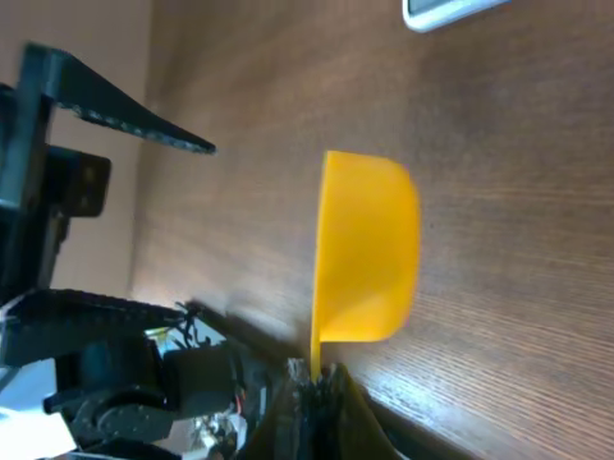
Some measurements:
Point [381, 225] appears at a camera distance of 0.112 m.
Point [110, 221] sits 0.855 m from the camera.
Relative to the camera, point [232, 169] is deeper than point [131, 340] by 0.158 m.
The camera's distance to point [357, 426] comes out to 0.063 m.
A straight line from point [189, 188] to point [232, 169] would be 0.141 m long.
The camera's distance to point [248, 210] comes out to 0.455 m.
